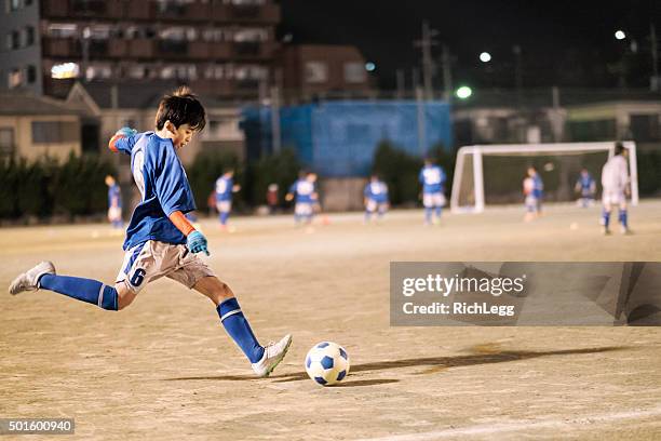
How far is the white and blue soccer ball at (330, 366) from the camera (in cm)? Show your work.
Edges: (304, 363), (349, 363)
True span ≈ 29.4 cm
Span in the image = 349 − 304 = 45 px
Focal length ≈ 1060 px
Distance = focal length × true span ÷ span in the image = 1060 × 29.4 ÷ 45 = 692.5 cm
